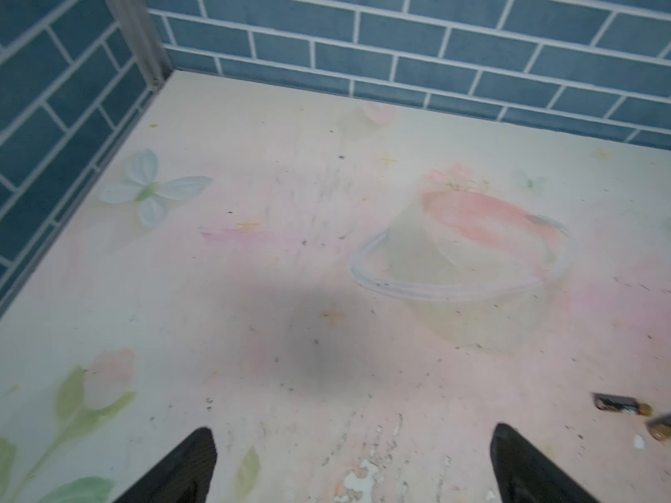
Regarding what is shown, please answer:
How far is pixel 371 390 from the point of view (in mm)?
238

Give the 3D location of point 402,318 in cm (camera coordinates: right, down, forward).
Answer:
(6.7, 6.4, 27.3)

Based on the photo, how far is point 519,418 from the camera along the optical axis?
0.229m

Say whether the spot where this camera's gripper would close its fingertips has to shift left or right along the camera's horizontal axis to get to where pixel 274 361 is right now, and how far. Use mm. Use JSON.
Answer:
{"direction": "left", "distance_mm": 58}

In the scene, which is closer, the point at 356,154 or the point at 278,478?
the point at 278,478

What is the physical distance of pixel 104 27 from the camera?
1.385ft

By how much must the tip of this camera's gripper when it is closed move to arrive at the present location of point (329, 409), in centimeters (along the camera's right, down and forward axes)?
(-0.8, 6.7, 14.1)

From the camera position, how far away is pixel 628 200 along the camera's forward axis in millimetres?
369

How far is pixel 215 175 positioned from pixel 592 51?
1.711 ft

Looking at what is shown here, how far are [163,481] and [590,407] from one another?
0.331m

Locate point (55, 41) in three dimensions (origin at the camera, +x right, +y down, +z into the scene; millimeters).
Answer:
(-319, -224, 361)

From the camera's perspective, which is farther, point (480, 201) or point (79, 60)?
point (79, 60)

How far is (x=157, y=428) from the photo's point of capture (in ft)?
0.727

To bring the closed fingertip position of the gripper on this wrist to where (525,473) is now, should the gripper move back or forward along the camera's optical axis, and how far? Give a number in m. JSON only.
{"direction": "back", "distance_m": 0.024}

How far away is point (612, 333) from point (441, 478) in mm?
231

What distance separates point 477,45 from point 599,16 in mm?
139

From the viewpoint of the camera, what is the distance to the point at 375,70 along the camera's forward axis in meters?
0.459

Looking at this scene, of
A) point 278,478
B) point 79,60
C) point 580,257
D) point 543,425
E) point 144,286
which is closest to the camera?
point 278,478

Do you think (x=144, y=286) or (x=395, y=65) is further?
(x=395, y=65)

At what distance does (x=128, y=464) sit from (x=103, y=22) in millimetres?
508

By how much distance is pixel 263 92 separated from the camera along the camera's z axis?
0.452 meters

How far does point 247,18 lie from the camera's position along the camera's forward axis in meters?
0.437

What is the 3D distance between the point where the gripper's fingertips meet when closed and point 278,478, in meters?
0.162

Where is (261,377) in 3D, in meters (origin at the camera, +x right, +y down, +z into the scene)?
(-0.064, 0.103, 0.242)

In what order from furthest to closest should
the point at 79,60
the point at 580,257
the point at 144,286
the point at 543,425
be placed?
the point at 79,60 > the point at 580,257 > the point at 144,286 > the point at 543,425

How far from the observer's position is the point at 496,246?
32.1cm

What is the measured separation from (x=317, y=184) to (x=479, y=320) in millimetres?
236
